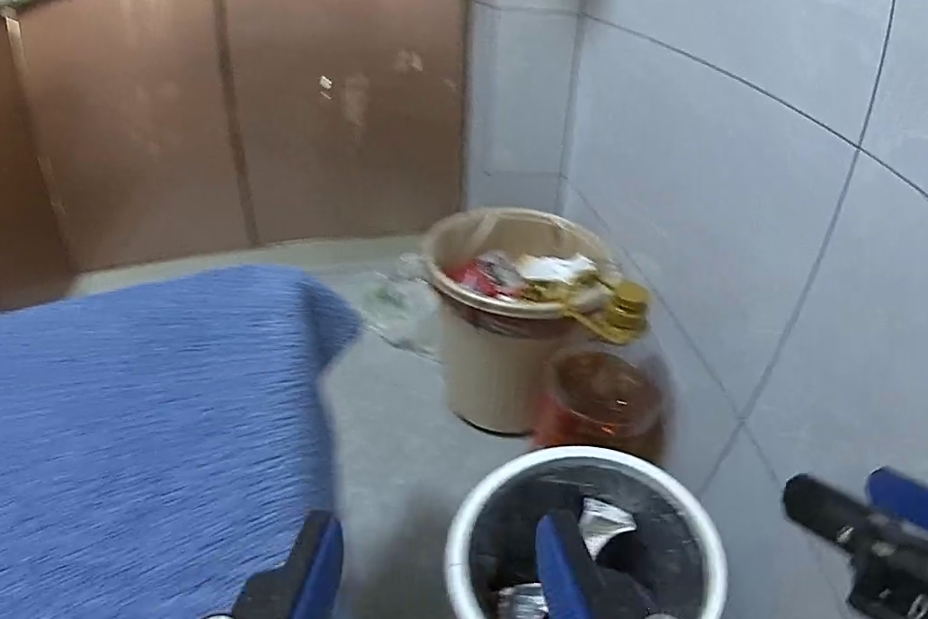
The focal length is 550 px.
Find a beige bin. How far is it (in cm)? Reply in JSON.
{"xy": [495, 347], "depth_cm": 73.5}
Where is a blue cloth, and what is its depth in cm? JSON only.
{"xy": [85, 473], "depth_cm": 25.1}
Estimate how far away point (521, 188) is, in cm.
94.8
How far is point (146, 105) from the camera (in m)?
0.866
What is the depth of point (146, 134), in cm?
90.6
